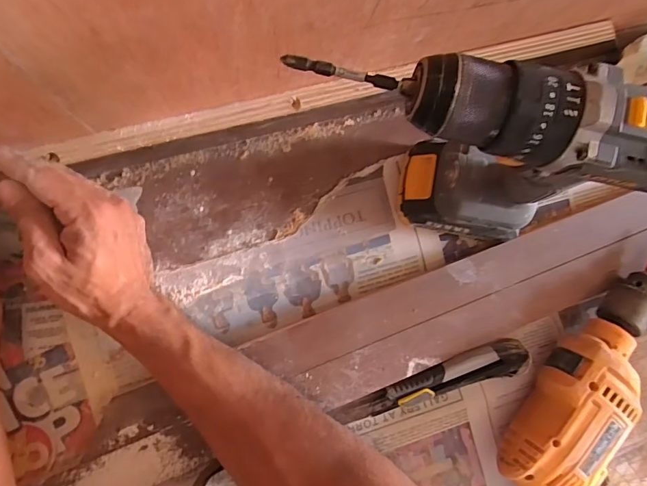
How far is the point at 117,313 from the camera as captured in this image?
321 mm

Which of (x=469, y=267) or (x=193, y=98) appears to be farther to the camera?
(x=469, y=267)

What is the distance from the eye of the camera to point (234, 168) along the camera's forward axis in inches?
15.98

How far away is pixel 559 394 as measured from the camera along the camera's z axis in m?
0.37

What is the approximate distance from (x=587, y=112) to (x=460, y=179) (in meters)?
0.15

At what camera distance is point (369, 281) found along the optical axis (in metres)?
0.41

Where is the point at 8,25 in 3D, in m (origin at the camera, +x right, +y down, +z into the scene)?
(-0.146, -0.101, 0.214)

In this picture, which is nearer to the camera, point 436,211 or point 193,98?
point 193,98

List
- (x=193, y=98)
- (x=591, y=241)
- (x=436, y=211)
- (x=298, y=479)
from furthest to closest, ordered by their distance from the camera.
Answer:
(x=591, y=241) → (x=436, y=211) → (x=193, y=98) → (x=298, y=479)

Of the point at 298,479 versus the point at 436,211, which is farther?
the point at 436,211

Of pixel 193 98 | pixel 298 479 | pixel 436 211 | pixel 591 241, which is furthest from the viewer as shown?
pixel 591 241

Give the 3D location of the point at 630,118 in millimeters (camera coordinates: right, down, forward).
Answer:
(150, -60, 211)

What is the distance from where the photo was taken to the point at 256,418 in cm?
29.5

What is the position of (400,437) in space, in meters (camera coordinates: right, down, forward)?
(0.071, 0.180, 0.402)

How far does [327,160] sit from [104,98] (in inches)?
7.45

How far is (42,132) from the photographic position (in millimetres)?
330

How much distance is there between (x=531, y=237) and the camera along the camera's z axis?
0.41m

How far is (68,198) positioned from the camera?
0.31 meters

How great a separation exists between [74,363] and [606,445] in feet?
1.50

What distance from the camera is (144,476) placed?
35.9cm

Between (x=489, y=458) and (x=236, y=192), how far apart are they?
348mm

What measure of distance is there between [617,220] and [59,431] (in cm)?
53.4

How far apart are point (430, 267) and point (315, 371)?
145mm
